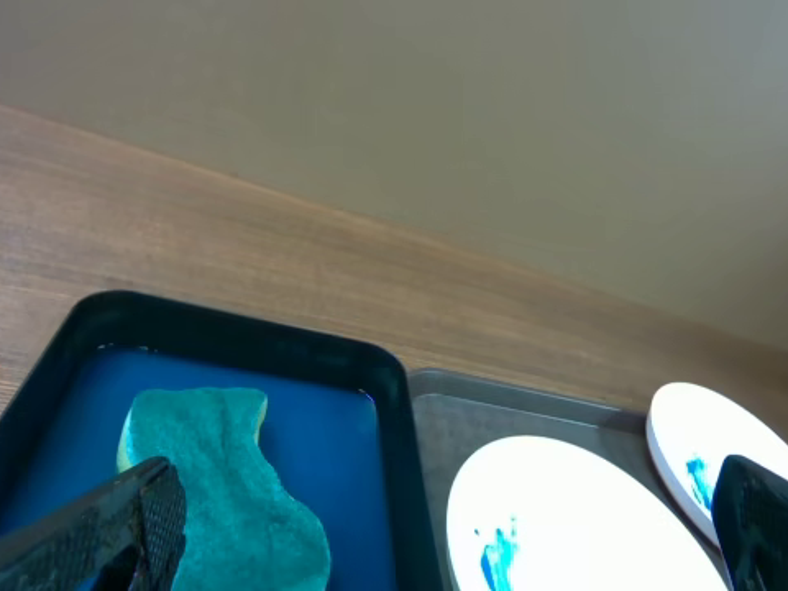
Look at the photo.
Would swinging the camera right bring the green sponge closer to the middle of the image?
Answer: no
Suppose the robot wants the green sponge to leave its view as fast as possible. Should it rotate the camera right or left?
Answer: right
